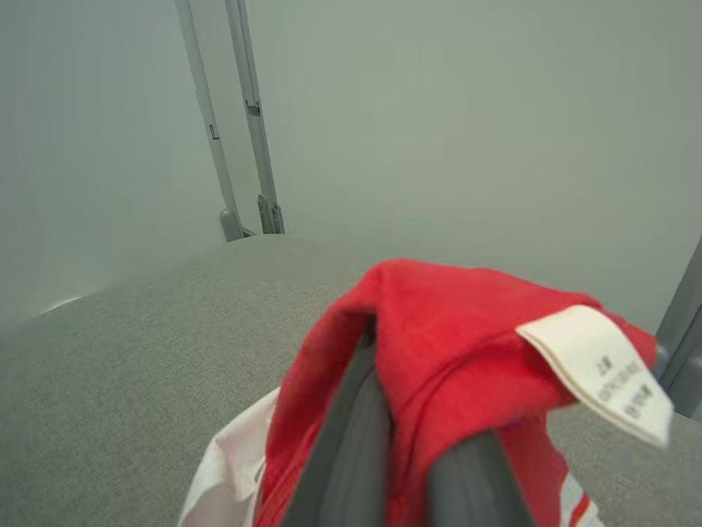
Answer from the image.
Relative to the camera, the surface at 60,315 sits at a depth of 39 centimeters.
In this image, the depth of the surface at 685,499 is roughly 19 centimeters.
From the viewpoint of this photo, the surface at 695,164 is 35 centimeters away.
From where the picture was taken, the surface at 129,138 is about 71 centimeters away.
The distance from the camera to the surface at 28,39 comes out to 57 centimeters.
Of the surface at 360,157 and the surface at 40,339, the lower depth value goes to the surface at 40,339.
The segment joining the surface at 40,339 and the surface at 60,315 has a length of 4 centimeters.
